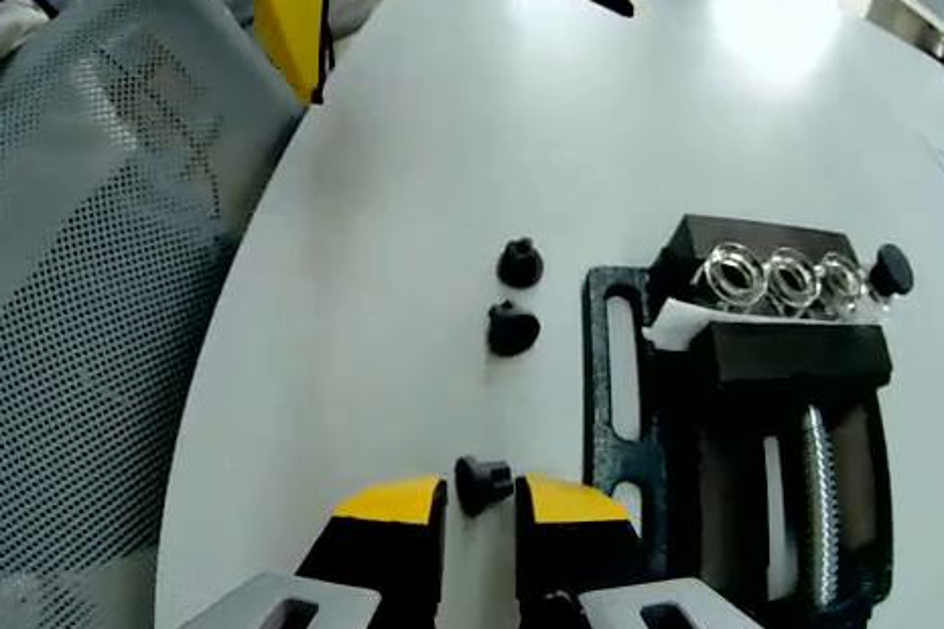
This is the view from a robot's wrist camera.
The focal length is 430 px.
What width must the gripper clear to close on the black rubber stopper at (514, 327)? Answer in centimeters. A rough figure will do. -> Something like 2cm.
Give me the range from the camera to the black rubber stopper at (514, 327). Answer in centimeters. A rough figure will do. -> The camera is 15cm from the black rubber stopper at (514, 327).
